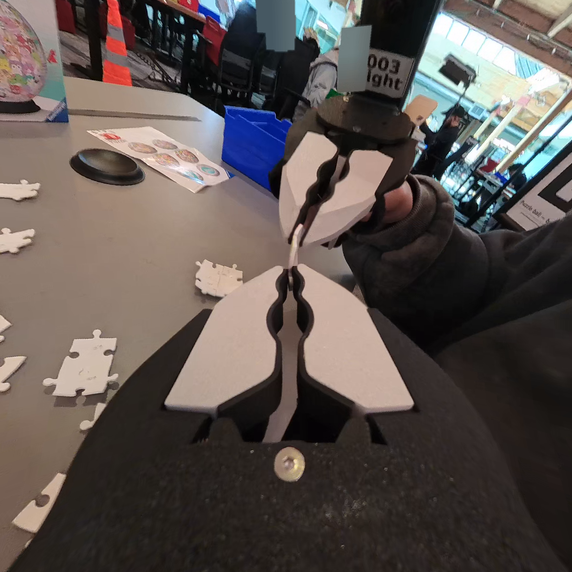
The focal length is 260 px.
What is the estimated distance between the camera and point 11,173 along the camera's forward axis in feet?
1.027

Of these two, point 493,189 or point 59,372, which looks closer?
point 59,372

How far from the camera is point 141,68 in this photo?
3.255 metres

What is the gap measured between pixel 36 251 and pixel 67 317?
0.087 meters

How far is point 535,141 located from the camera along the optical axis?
478.5 centimetres

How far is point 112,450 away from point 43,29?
56.4 centimetres

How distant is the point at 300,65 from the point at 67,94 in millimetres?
2212

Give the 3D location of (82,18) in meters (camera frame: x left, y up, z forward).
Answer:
(2.670, 3.520, 3.467)

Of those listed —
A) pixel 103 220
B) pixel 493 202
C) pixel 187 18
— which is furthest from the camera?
pixel 493 202

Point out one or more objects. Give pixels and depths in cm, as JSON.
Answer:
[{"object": "grey table", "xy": [160, 246], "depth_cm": 32.2}, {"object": "puzzle box", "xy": [21, 55], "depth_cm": 35.3}, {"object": "leaflet", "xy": [160, 155], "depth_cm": 47.8}, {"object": "black round stand", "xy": [107, 165], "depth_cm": 37.7}, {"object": "blue bin", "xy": [252, 147], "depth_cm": 52.8}]

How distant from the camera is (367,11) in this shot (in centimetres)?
15.4

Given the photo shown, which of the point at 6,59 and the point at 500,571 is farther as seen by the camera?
the point at 6,59

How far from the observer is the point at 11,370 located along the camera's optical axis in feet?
0.594

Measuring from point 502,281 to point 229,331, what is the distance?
1.249 ft

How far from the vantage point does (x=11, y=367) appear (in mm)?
182

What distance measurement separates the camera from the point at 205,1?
4.440 meters

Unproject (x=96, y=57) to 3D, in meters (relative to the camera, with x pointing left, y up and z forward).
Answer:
(1.584, 1.923, 2.206)

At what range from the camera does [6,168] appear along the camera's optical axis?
0.316m
